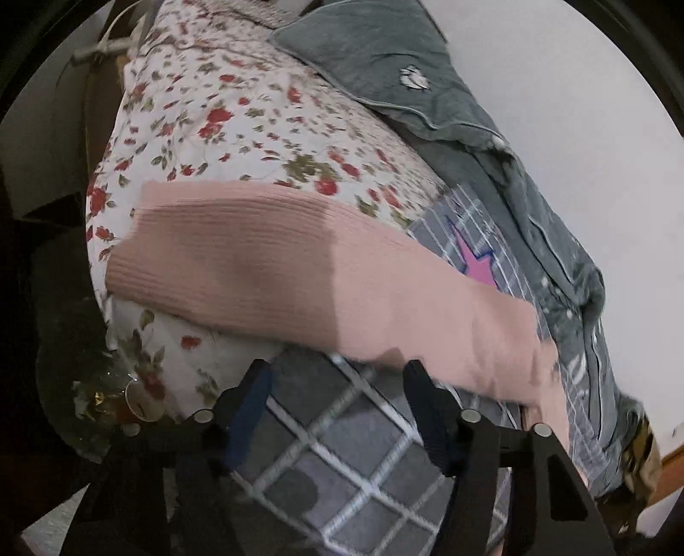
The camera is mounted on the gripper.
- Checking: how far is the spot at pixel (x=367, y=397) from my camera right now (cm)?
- 12.2 centimetres
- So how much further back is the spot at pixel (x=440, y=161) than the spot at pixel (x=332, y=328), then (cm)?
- 26.9 centimetres
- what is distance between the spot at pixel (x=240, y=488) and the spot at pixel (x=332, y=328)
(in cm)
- 8.4 centimetres
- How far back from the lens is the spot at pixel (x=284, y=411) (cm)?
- 10.5 centimetres
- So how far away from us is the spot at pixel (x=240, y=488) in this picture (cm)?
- 8.1 centimetres
